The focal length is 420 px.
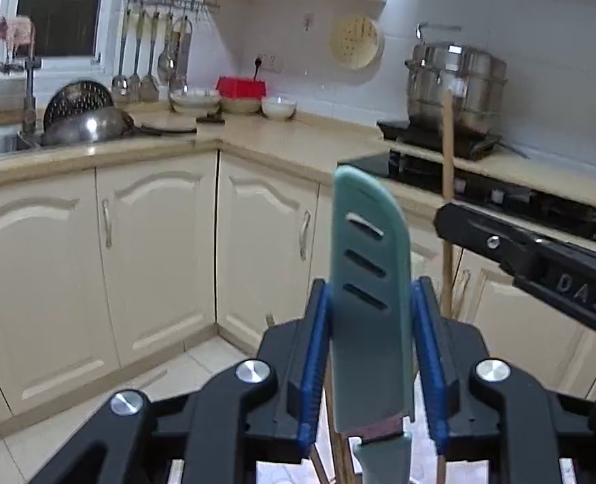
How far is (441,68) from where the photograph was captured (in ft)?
3.166

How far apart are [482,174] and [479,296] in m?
0.289

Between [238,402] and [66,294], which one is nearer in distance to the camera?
[238,402]

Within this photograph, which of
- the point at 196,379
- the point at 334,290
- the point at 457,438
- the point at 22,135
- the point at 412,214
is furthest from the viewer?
the point at 196,379

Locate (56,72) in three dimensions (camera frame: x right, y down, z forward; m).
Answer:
(-0.935, -0.579, 1.286)

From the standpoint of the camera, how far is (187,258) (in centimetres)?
135.8

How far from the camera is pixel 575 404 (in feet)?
0.214

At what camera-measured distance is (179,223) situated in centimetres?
127.7

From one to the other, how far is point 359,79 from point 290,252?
77.8 centimetres

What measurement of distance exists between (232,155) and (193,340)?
2.333ft

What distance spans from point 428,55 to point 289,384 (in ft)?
3.594

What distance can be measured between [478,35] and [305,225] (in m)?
0.870

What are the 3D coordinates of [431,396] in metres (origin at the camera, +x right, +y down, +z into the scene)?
(0.026, 0.032, 0.079)

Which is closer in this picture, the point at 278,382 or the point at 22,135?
the point at 278,382

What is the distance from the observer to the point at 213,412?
7.1cm

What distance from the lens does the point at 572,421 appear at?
0.063 metres

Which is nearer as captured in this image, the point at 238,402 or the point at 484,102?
the point at 238,402

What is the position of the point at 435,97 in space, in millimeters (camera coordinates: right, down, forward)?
(355, -377, 1006)

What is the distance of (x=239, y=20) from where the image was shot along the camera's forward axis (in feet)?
5.840

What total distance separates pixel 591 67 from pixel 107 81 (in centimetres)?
175.3

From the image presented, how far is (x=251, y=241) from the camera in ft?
4.272

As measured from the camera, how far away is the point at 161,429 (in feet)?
0.242

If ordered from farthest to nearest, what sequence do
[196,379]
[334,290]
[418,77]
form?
[196,379] → [418,77] → [334,290]
